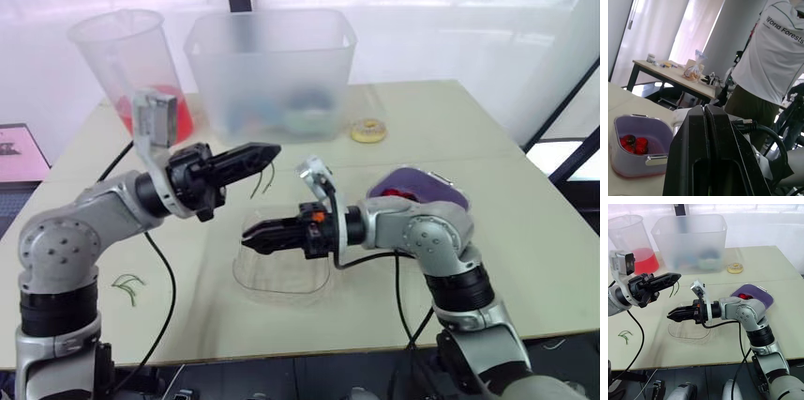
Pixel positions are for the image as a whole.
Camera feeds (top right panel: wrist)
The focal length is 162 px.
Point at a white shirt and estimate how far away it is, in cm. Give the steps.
Location: (778, 49)
Edge pixels: (759, 97), (798, 17)
Apparent size = √((798 − 759)² + (97 − 17)²) = 89 px
Real size ≈ 48.3 cm
Depth = focal length × real size / apparent size = 162 × 48.3 / 89 = 87.9 cm
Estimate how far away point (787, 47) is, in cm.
89.5
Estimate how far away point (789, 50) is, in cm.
89.4
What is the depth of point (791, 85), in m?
0.93
